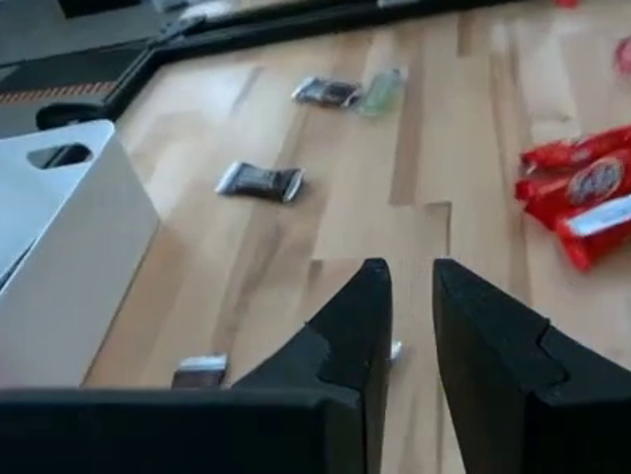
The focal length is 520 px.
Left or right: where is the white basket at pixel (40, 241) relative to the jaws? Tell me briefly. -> I'm going with left.
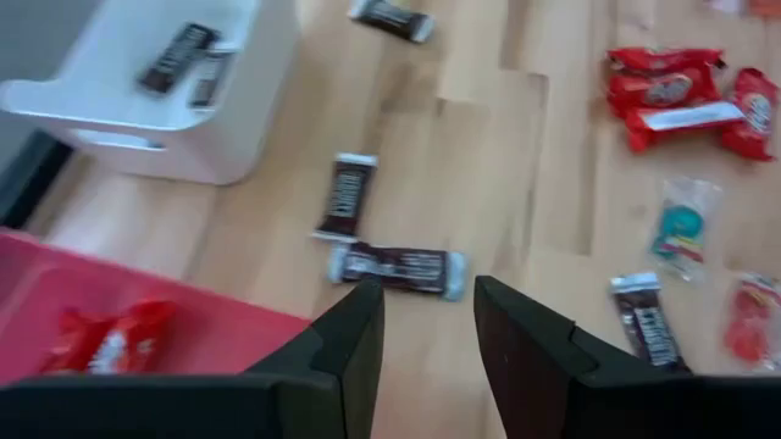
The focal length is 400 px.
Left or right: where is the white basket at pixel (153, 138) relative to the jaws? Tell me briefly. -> I'm going with left.
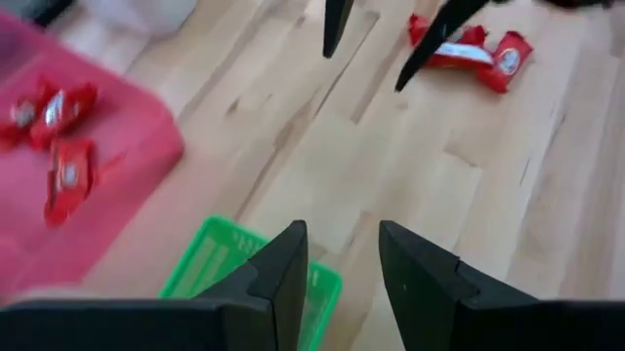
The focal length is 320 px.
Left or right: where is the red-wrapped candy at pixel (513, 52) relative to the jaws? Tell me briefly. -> I'm going with right.
